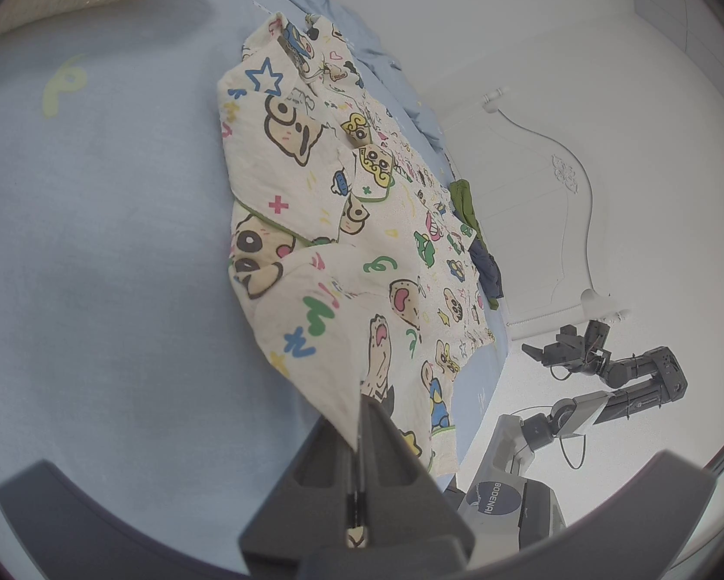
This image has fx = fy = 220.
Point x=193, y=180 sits 75 millimeters from the camera.
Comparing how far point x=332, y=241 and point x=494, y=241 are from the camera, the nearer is point x=332, y=241.
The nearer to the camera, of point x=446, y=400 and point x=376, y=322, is point x=376, y=322.
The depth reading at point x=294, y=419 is 86 millimeters.
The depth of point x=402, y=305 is 139 millimeters.
